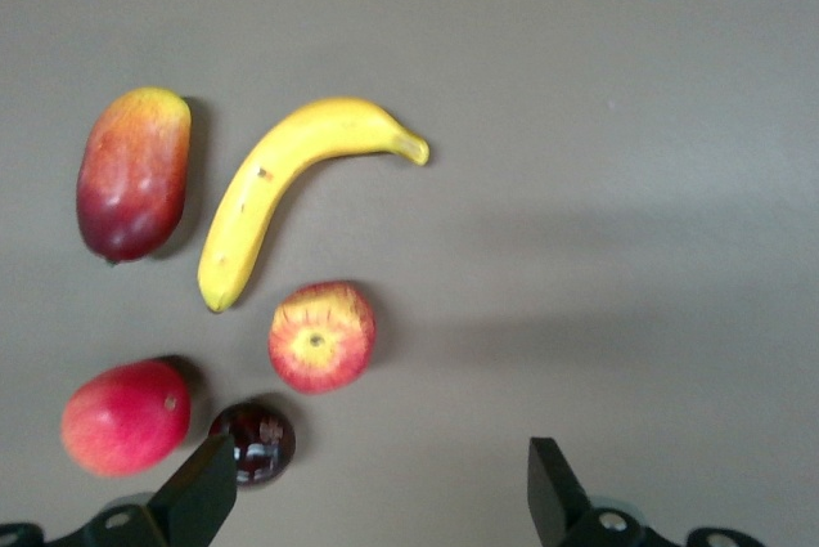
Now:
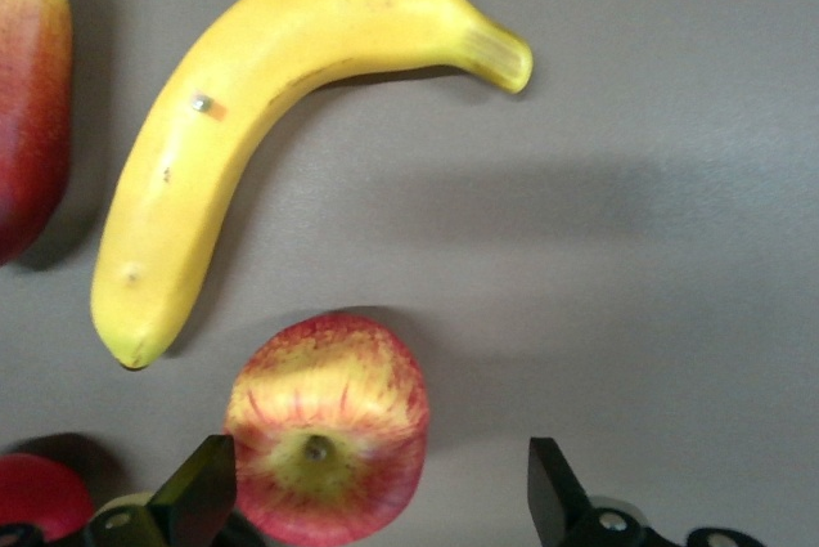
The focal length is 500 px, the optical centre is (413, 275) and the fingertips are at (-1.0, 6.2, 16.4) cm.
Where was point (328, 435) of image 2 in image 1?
[321, 333]
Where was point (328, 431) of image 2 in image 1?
[321, 331]
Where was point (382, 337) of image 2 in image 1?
[350, 291]
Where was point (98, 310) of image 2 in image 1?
[202, 278]
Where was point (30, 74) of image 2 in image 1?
[174, 157]
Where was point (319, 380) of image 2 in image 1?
[317, 305]
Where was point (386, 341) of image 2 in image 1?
[352, 293]
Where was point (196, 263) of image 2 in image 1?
[253, 253]
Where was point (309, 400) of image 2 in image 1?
[312, 315]
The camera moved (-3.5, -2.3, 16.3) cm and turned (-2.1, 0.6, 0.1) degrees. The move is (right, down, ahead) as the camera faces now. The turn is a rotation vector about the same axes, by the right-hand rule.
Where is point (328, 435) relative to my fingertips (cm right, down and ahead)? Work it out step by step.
Same point in image 1: (321, 333)
Lens distortion: small
Without the rotation = (321, 333) rotated by (2.1, -0.6, -0.1) degrees = (316, 315)
Parallax in y = 315 - 435 = -120 px
Pixels from centre = 315 - 275 = 40 px
Depth = (focal length * move down - pixels from centre * move ahead) / parallax = (500 * (-2.3) - 40 * 16.3) / (-120) = (-1150 - 652) / (-120) = -1802 / (-120) = 15.0 cm
Right of the camera = (x - centre x) * depth / focal length = (328 - 413) * 15.0 / 500 = -2.5 cm
Down from the camera = (y - centre y) * depth / focal length = (435 - 275) * 15.0 / 500 = 4.8 cm
Offset = (right, down, depth) - fingertips = (-2.5, 4.8, 15.0) - (-1.0, 6.2, 16.4) = (-1.5, -1.4, -1.4) cm
Would closing now pinch that exact spot? maybe
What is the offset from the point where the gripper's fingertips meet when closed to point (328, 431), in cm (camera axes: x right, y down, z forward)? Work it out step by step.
Same point in image 1: (321, 331)
Lens distortion: small
Without the rotation = (321, 331) rotated by (2.1, -0.6, -0.1) degrees = (316, 313)
Parallax in y = 313 - 431 = -118 px
Pixels from centre = 313 - 275 = 38 px
Depth = (focal length * move down - pixels from centre * move ahead) / parallax = (500 * (-2.3) - 38 * 16.3) / (-118) = (-1150 - 619.4) / (-118) = -1769.4 / (-118) = 15.0 cm
Right of the camera = (x - centre x) * depth / focal length = (328 - 413) * 15.0 / 500 = -2.5 cm
Down from the camera = (y - centre y) * depth / focal length = (431 - 275) * 15.0 / 500 = 4.7 cm
Offset = (right, down, depth) - fingertips = (-2.5, 4.7, 15.0) - (-1.0, 6.2, 16.4) = (-1.5, -1.5, -1.4) cm
Would closing now pinch that exact spot? maybe
